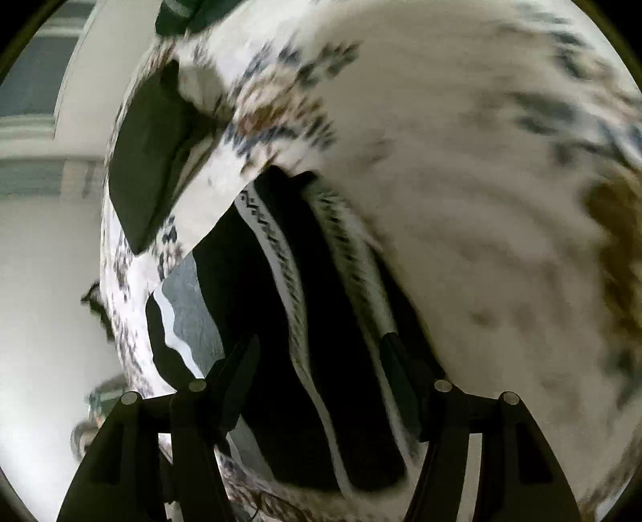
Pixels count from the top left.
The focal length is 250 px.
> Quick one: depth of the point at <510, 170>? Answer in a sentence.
The distance between the camera and the point at <510, 170> comes out to 76 mm.
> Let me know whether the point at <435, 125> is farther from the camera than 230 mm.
no
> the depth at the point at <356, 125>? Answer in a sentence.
The distance between the lens and the point at <356, 125> is 121 mm.
